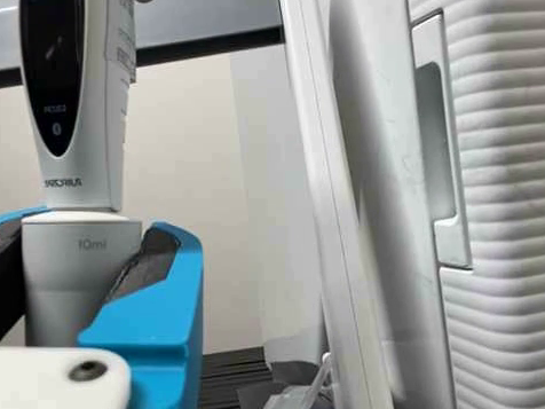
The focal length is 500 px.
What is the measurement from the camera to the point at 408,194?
0.833 feet

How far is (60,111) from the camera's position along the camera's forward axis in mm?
111

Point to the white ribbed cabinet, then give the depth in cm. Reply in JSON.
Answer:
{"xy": [524, 201], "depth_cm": 20.7}

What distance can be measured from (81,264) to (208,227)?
0.748 m

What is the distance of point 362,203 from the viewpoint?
11.83 inches

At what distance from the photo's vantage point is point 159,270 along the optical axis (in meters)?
0.101

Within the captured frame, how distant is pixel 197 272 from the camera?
102mm

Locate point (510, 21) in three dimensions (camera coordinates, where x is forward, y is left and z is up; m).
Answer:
(0.204, -0.094, 0.073)

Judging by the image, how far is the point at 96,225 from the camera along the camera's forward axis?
108 millimetres

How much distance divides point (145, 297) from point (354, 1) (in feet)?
0.784

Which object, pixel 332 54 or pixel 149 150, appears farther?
pixel 149 150

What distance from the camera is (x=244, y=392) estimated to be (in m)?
0.380

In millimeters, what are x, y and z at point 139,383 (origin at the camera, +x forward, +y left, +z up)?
(69, 18, -25)

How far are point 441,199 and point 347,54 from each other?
11.1 cm

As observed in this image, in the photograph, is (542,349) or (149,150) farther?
(149,150)

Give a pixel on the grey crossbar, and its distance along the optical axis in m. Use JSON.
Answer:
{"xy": [204, 10], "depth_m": 0.270}

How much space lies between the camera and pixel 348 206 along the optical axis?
238 millimetres

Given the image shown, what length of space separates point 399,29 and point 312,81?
0.154 ft

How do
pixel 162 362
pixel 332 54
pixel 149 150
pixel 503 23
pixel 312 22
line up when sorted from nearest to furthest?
pixel 162 362 < pixel 503 23 < pixel 312 22 < pixel 332 54 < pixel 149 150

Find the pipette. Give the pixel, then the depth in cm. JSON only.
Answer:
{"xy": [81, 86], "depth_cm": 11.0}
